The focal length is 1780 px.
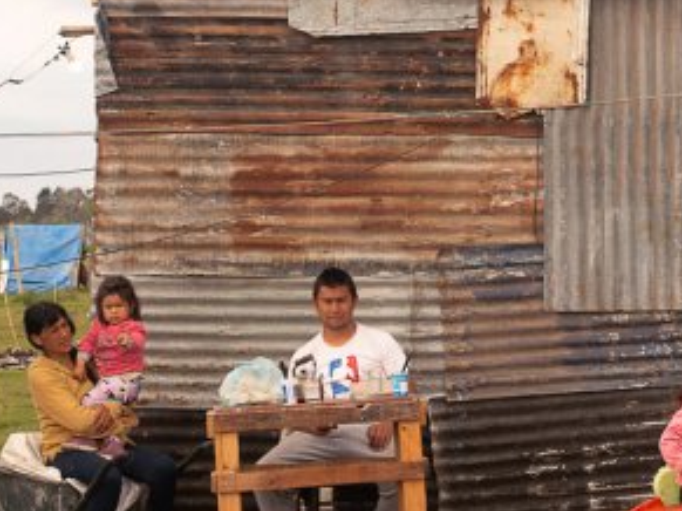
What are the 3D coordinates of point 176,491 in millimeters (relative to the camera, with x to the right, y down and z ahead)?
(-878, 1264, 9627)

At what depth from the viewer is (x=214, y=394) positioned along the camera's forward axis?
9475 mm

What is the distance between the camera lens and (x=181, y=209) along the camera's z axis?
9.51 m

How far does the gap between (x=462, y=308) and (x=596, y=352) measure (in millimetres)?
747

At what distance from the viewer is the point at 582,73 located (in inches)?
367

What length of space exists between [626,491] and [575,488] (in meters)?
0.28

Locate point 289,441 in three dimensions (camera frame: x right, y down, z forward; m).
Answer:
(-0.25, 0.91, 8.73)

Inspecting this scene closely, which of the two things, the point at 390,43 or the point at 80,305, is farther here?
the point at 80,305

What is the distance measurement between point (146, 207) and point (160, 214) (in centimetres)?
9

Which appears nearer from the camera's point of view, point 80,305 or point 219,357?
point 219,357

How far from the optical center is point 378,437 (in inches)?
337

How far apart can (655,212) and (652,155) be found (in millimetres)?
301

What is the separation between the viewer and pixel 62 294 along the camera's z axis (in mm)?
32464

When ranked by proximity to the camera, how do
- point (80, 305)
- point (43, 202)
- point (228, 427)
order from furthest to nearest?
point (43, 202) → point (80, 305) → point (228, 427)

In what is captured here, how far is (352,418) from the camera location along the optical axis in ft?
26.6

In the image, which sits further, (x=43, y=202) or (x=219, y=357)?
(x=43, y=202)

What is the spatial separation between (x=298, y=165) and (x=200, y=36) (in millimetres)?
854

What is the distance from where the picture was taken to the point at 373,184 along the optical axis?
30.9 feet

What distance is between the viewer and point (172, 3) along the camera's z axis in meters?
9.43

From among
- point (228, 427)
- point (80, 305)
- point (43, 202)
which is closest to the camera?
point (228, 427)

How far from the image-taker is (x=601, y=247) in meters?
9.36

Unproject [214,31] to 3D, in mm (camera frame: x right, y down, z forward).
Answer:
(-667, -1182, 9433)

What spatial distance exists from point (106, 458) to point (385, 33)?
8.64ft
